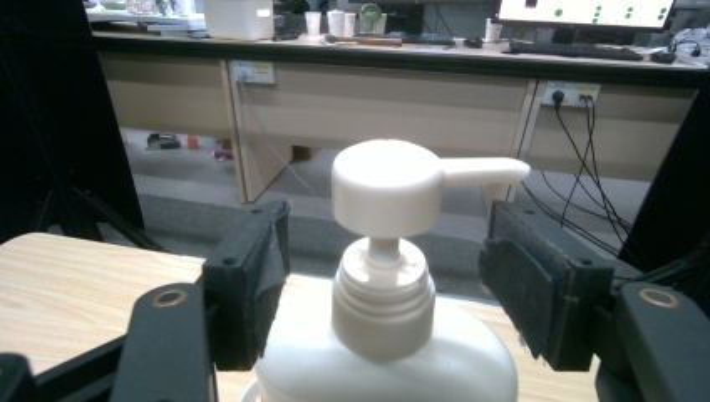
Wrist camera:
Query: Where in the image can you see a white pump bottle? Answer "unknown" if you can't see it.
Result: 385,327
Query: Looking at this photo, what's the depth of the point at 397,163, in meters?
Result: About 0.08m from the camera.
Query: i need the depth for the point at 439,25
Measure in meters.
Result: 1.69m or so.
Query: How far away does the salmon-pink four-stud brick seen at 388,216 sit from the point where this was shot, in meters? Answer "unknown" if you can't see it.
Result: unknown
